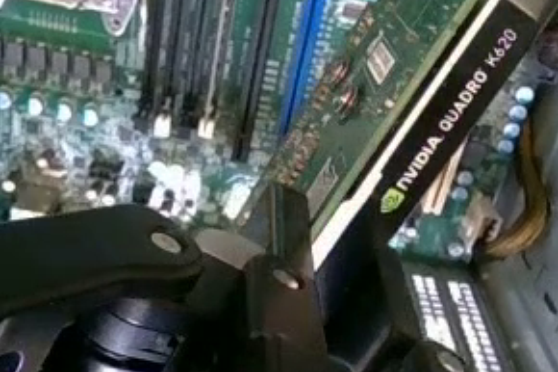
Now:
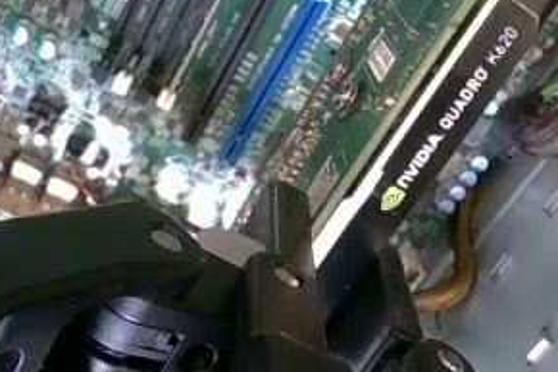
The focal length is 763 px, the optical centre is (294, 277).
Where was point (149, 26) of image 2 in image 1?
[171, 66]
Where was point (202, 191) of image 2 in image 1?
hidden
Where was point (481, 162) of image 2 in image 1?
[527, 93]
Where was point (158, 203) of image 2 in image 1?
[231, 225]
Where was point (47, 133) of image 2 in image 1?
[113, 192]
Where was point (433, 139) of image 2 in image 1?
moved
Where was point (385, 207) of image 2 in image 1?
moved
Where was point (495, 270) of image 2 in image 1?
out of view
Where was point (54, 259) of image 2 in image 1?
on the gripper
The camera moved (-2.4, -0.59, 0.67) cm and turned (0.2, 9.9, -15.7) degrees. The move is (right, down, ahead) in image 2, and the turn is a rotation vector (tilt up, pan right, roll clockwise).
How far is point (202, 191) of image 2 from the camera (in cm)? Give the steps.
Same point in image 1: hidden, so can't triangulate
Depth by eye ≈ 38.5 cm
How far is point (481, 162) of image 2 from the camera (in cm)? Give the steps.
Same point in image 1: (527, 93)
Lens distortion: small
Without the rotation = (527, 93) rotated by (-0.2, -9.9, 15.7) degrees = (429, 153)
Parallax in x = 429 - 481 = -52 px
Pixels from centre = 429 - 294 = 135 px
Depth = (focal length · move right - pixels from centre · move ahead) / parallax = (763 · (-2.4) - 135 · 0.67) / (-52) = (-1831.2 - 90.45) / (-52) = -1921.65 / (-52) = 37.0 cm
